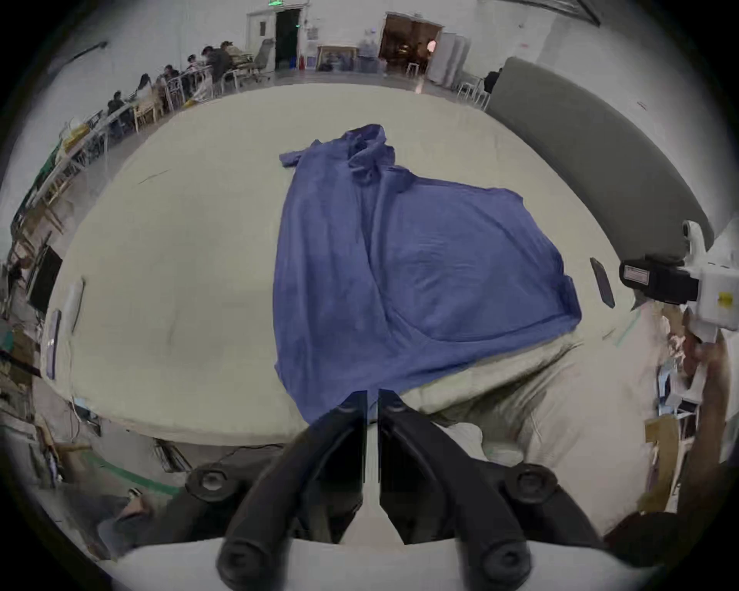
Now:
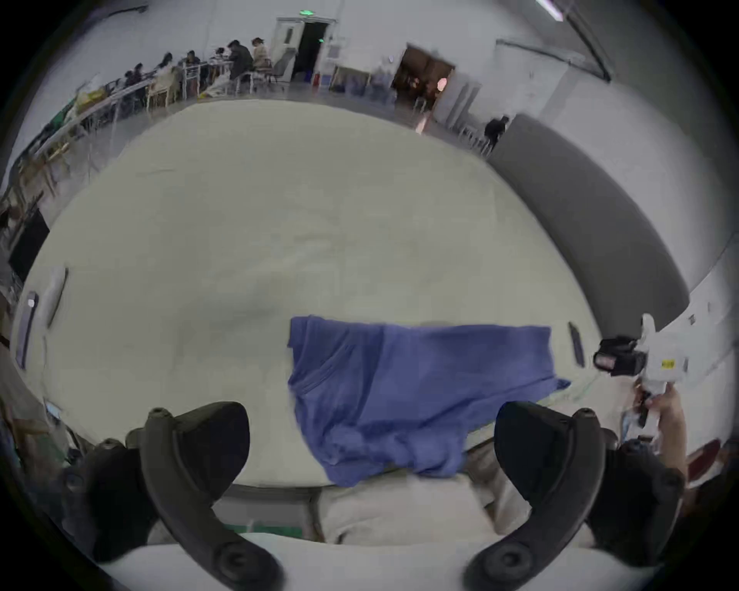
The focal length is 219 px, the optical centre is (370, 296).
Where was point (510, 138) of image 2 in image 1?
[504, 83]
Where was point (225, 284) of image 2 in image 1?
[218, 248]
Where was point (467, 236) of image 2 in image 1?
[464, 175]
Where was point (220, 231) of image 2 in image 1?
[212, 206]
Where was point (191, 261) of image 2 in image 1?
[188, 236]
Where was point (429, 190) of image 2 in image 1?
[420, 139]
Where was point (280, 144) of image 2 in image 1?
[264, 125]
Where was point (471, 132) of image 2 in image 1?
[470, 88]
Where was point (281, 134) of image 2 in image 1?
[265, 116]
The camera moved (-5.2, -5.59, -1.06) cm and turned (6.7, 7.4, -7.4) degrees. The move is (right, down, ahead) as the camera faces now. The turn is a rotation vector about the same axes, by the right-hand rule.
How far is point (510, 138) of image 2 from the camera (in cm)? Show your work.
Same point in image 1: (504, 83)
Lens distortion: too large to triangulate
Estimated depth ≈ 101.0 cm
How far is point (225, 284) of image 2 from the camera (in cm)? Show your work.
Same point in image 1: (218, 248)
Lens distortion: too large to triangulate
Estimated depth ≈ 26.1 cm
